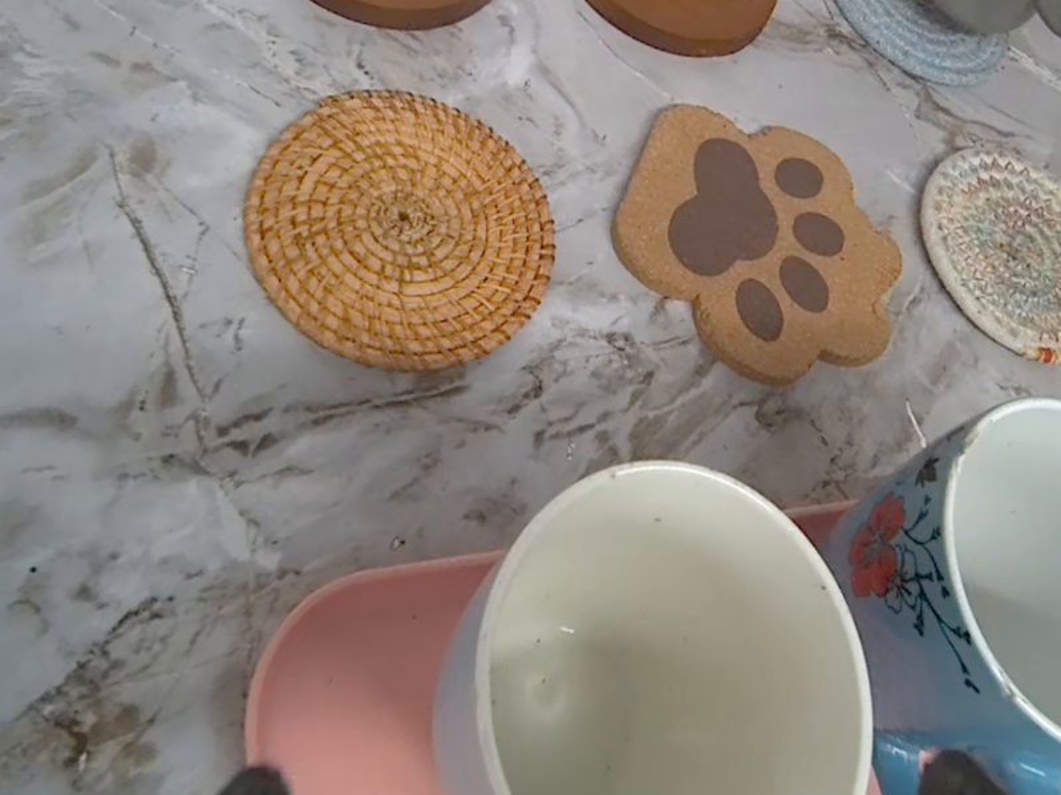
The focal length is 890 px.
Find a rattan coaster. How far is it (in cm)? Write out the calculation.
Location: (399, 224)
Edges: (257, 168), (541, 296)
Apparent span = √((541 − 257)² + (296 − 168)²) = 312 px
Physical span ≈ 10.5 cm
Depth = focal length × physical span ÷ apparent span = 890 × 10.5 ÷ 312 = 30.0 cm
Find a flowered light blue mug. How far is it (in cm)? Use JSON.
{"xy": [1028, 568], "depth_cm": 26.0}
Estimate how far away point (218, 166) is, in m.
0.305
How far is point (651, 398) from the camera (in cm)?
32.0
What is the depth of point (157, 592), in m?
0.244
